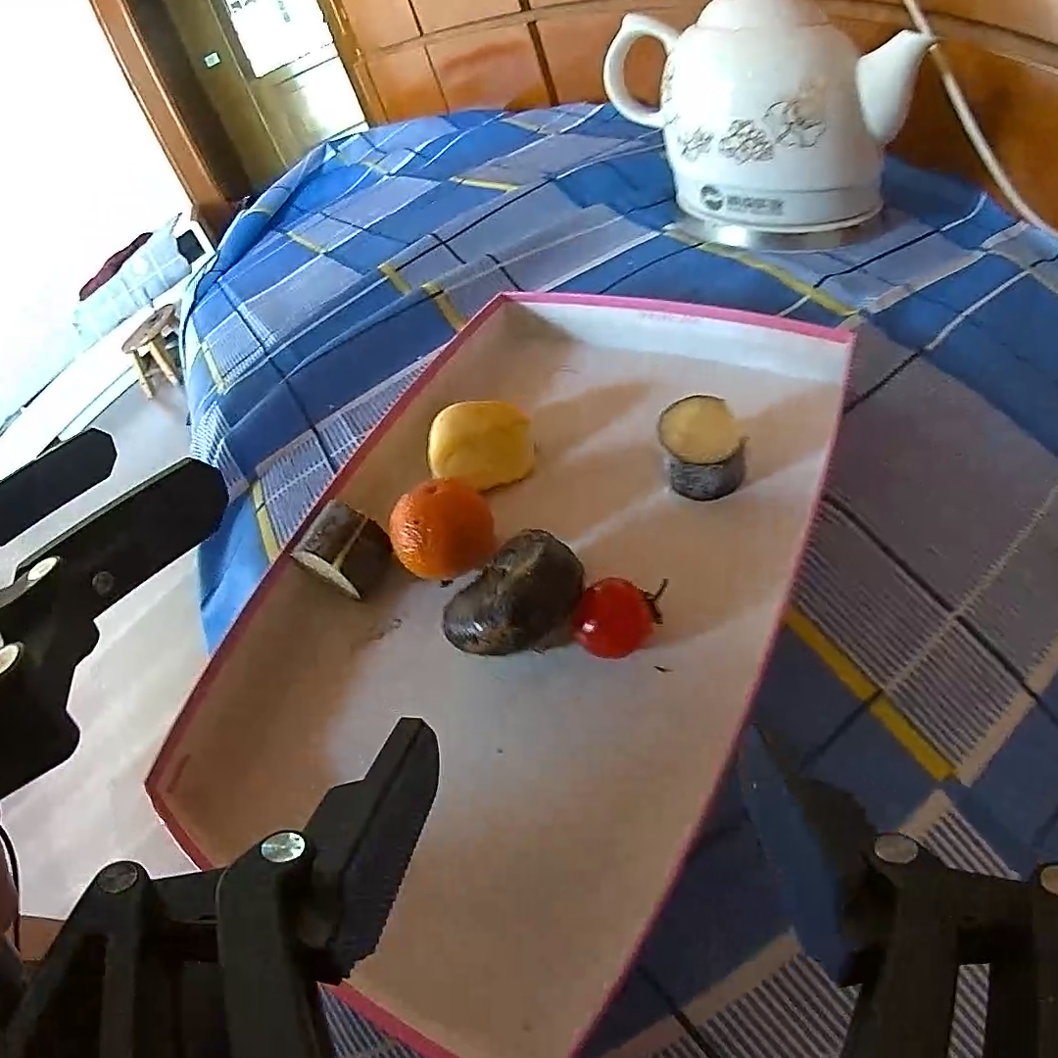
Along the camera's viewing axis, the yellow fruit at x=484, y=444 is 0.242 metres out.
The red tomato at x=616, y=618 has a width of 0.027 metres.
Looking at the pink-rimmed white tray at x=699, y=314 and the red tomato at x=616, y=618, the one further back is the pink-rimmed white tray.
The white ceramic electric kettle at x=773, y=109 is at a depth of 0.254 metres.
